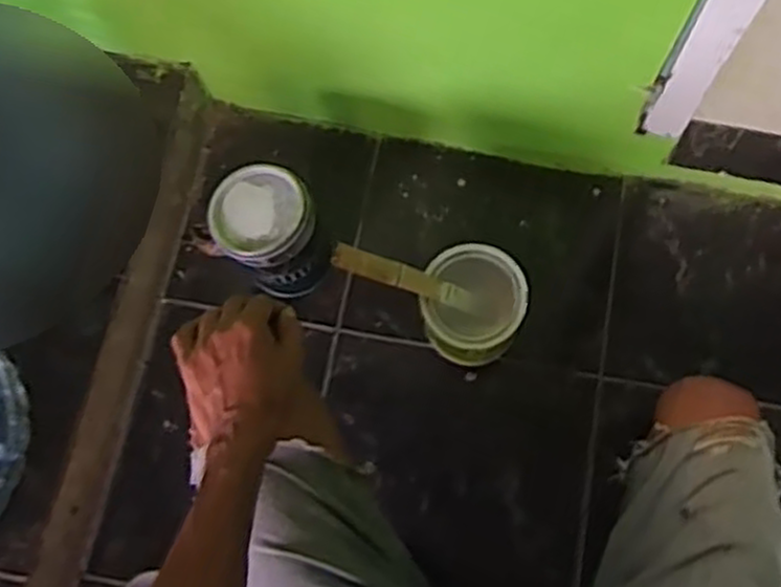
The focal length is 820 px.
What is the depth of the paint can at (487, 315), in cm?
87.3
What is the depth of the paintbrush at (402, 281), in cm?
80.3
